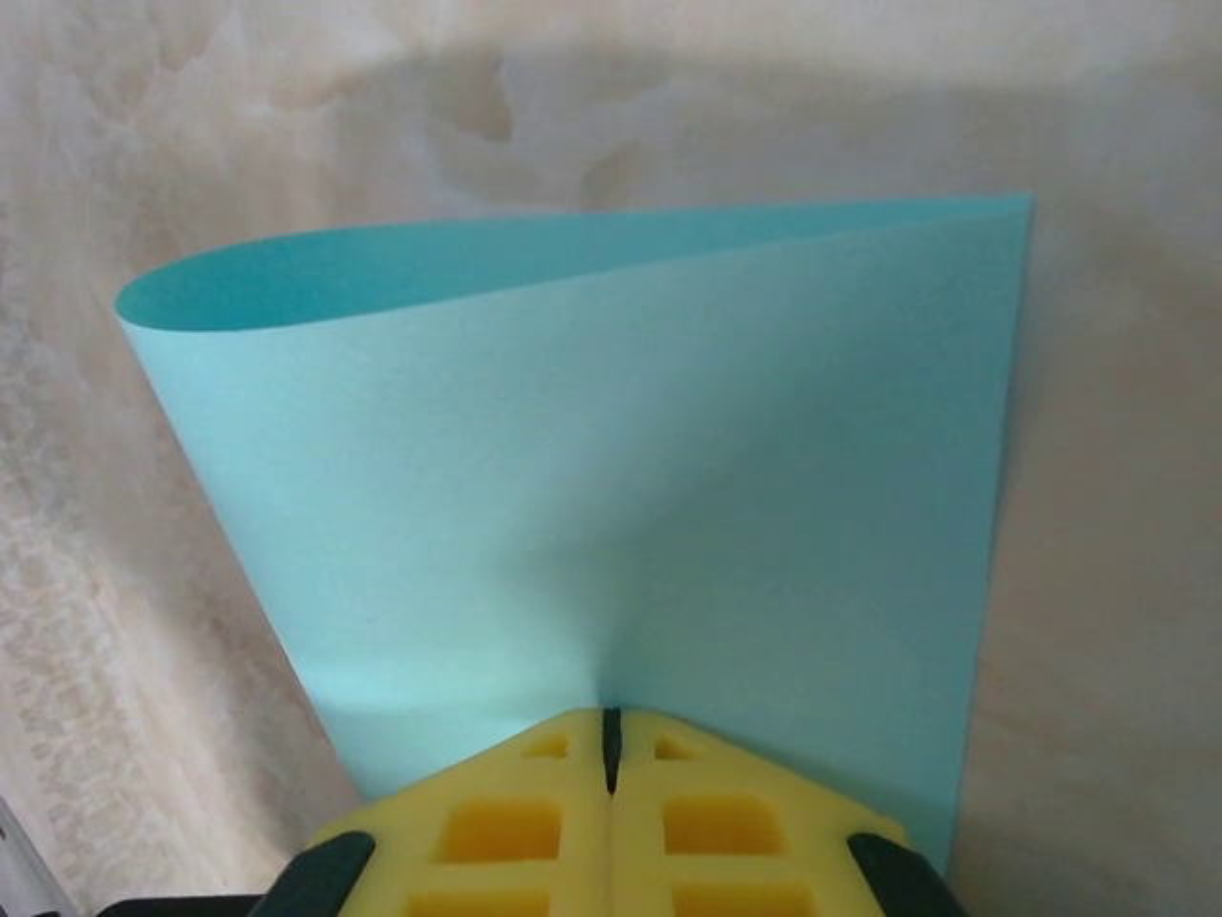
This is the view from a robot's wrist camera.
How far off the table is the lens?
It's 6.3 centimeters up.
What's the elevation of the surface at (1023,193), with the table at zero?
It's 0.0 centimeters up.
